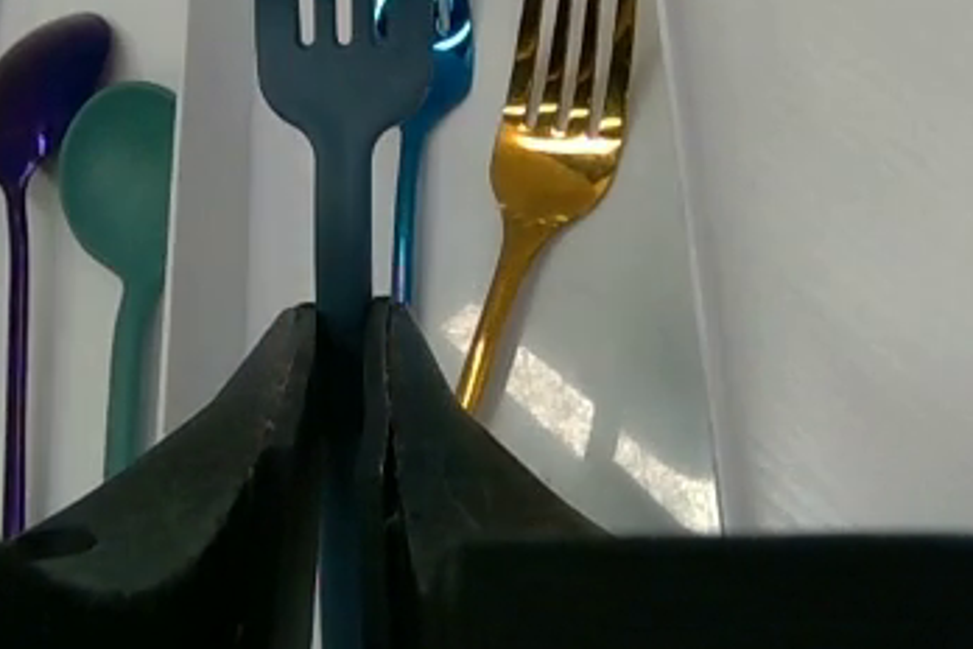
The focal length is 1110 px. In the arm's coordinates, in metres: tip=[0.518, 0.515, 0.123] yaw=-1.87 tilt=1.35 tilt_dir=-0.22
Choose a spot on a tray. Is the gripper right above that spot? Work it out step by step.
Tray: pixel (222, 65)
Spot straight below the gripper: (500, 453)
Offset right in the picture: about -0.056 m
Offset up in the picture: about 0.090 m
Picture right, in the arm's axes = (cos(yaw), sin(yaw)) = (cos(-1.87), sin(-1.87)) = (-0.295, -0.956)
Picture up, in the arm's axes = (-sin(yaw), cos(yaw)) = (0.956, -0.295)
Move = offset right * picture right + offset up * picture up = -0.056 * (-0.295, -0.956) + 0.090 * (0.956, -0.295) = (0.103, 0.027) m
New position = tip + move = (0.518, 0.515) + (0.103, 0.027) = (0.621, 0.542) m
Distance to move = sqrt(0.103^2 + 0.027^2) = 0.106 m
Lined up (within 0.02 m)? 0.106 >= 0.02, so no
